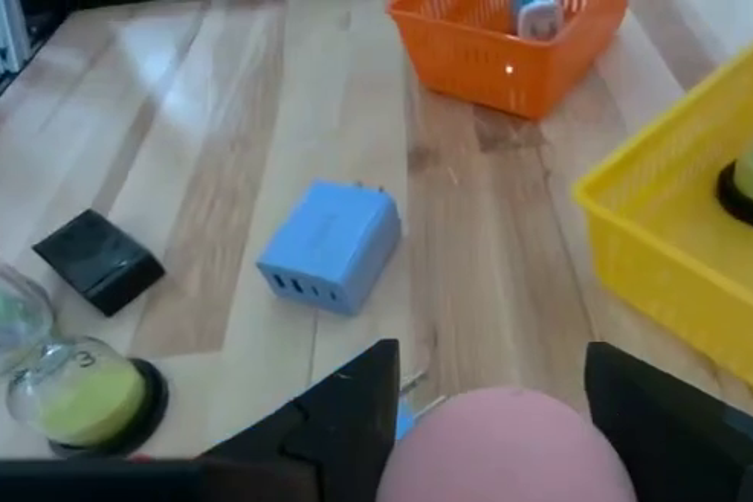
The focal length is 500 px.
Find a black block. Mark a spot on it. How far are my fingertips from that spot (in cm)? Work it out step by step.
Where the fingertips would meet: at (494, 361), depth ≈ 10.9 cm
Black block: at (98, 258), depth ≈ 24.3 cm
Ahead = object depth - fingertip depth = 24.3 - 10.9 = 13.4 cm
Right of the fingertips ≈ -18.3 cm
Down from the fingertips ≈ -2.8 cm
Total distance = sqrt(ahead^2 + right^2 + down^2) = sqrt(13.4^2 + (-18.3)^2 + (-2.8)^2) = 22.9 cm
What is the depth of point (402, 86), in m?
0.341
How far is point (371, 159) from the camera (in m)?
0.296
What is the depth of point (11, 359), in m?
0.157
